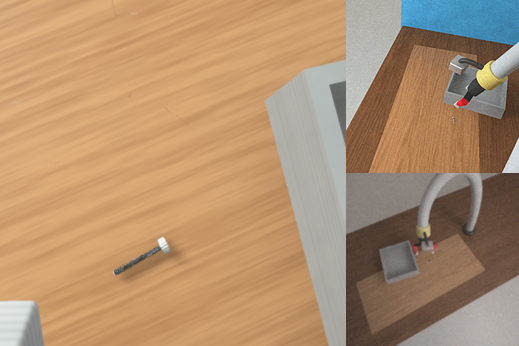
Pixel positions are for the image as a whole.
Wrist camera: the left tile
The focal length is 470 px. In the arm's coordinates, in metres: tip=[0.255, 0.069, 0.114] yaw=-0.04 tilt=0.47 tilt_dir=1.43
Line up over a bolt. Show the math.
Bolt: at (144, 256)
Where the gripper would land: (171, 266)
Gap right in the picture ~ -0.012 m
Gap up in the picture ~ 0.006 m
Picture right, in the arm's axes = (cos(yaw), sin(yaw)) = (cos(-0.04), sin(-0.04)) = (0.999, -0.040)
Picture up, in the arm's axes = (-sin(yaw), cos(yaw)) = (0.040, 0.999)
Move = gap right * picture right + gap up * picture up = -0.012 * (0.999, -0.040) + 0.006 * (0.040, 0.999) = (-0.012, 0.006) m
Goal = tip + move = (0.255, 0.069) + (-0.012, 0.006) = (0.243, 0.075) m
Length of the move = sqrt((-0.012)**2 + 0.006**2) = 0.013 m
Lined up already (within 0.02 m)? 0.013 < 0.02, so yes
